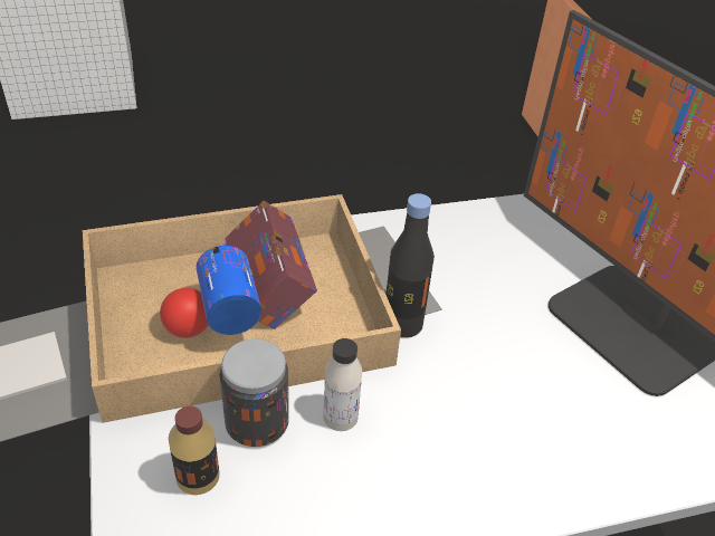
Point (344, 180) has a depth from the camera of two hundred seventy-five centimetres.
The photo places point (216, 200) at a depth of two hundred sixty-three centimetres.
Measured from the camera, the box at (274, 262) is one hundred eleven centimetres away.
